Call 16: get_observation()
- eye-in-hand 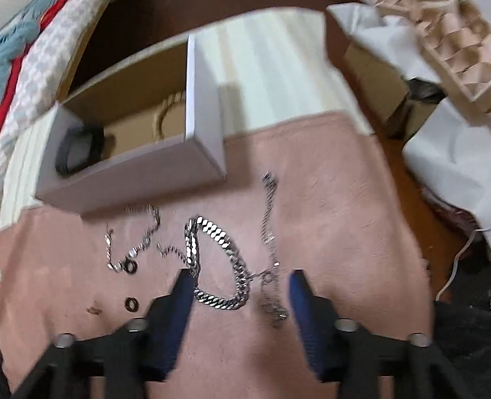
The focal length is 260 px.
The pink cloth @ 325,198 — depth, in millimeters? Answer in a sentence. The camera is separated from the pink cloth @ 325,198 by 191 millimetres.
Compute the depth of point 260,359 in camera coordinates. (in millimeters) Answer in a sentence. Relative to the camera, point 260,359 sits at a depth of 162 millimetres.
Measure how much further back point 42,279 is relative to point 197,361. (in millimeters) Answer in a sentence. With point 197,361 set to zero depth, point 42,279 sits at 65 millimetres.
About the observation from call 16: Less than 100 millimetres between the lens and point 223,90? no
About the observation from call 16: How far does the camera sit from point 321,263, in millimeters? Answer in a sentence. Relative to the camera, point 321,263 sits at a depth of 176 millimetres.
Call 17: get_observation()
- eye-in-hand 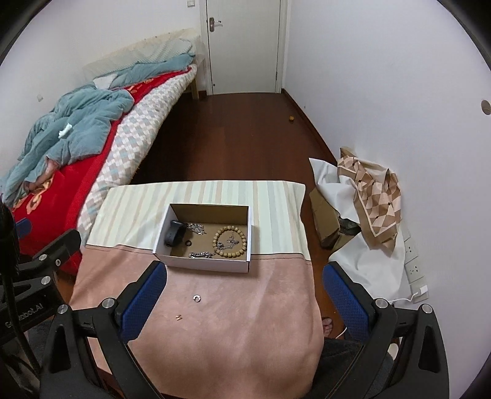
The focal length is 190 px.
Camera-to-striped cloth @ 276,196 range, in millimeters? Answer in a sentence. In camera coordinates, the striped cloth @ 276,196 has a depth of 490 millimetres.
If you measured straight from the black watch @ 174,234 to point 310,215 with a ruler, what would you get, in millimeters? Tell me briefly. Straight-line distance, the black watch @ 174,234 to point 310,215: 798 millimetres.
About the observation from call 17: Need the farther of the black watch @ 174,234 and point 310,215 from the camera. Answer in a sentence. Of the black watch @ 174,234 and point 310,215, the one farther from the camera is point 310,215.
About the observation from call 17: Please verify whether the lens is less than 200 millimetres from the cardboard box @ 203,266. no
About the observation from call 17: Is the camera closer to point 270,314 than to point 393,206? yes
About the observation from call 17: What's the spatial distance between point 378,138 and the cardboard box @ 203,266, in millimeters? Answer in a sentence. Point 378,138 and the cardboard box @ 203,266 sit about 909 millimetres from each other.
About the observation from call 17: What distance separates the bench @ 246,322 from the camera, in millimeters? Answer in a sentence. The distance from the camera to the bench @ 246,322 comes out to 311 millimetres.
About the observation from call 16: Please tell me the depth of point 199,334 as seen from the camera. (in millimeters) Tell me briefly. Point 199,334 sits 178 millimetres from the camera.
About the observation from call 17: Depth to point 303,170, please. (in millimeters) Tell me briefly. Measured from the camera, point 303,170 is 1213 millimetres away.
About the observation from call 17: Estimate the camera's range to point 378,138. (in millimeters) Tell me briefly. The depth of point 378,138 is 686 millimetres.
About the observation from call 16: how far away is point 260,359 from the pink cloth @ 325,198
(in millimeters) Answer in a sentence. The actual distance between the pink cloth @ 325,198 and point 260,359 is close to 132 millimetres.
